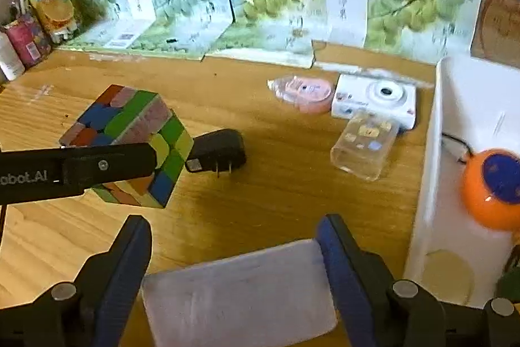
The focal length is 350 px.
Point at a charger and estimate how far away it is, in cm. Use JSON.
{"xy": [218, 155], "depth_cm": 32.7}
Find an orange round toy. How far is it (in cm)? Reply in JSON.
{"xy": [498, 189], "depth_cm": 22.3}
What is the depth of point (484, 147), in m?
0.294
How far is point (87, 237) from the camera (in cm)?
31.0
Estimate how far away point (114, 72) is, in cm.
50.3
